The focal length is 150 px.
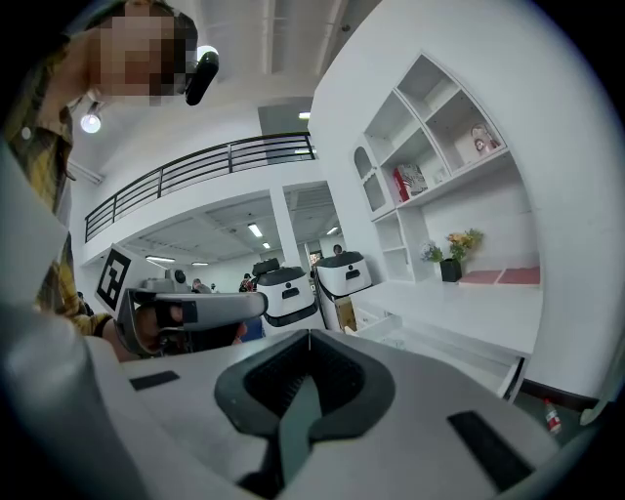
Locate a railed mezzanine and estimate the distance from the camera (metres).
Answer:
(195, 166), 2.183 metres

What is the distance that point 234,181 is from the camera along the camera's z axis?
209.1cm

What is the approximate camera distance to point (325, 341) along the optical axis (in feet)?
0.313

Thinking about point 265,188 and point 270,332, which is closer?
point 270,332

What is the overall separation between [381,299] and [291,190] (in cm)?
232.7

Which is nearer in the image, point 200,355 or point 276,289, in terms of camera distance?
point 200,355

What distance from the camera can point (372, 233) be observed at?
1545mm

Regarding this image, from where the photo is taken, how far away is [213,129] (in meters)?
2.390

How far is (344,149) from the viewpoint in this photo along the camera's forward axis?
1.599 meters

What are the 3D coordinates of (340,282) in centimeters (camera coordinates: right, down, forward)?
(27.8, 29.4, 141.8)

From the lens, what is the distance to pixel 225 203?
2192 mm

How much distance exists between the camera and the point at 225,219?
10.051 ft

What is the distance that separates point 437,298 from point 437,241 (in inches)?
19.64

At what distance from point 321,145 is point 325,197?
1.341 m

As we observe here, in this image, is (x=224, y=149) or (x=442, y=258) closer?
(x=442, y=258)

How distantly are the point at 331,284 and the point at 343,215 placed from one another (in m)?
1.147

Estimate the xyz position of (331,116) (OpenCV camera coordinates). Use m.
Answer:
(0.266, -1.863, 1.578)

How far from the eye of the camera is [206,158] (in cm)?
221.9
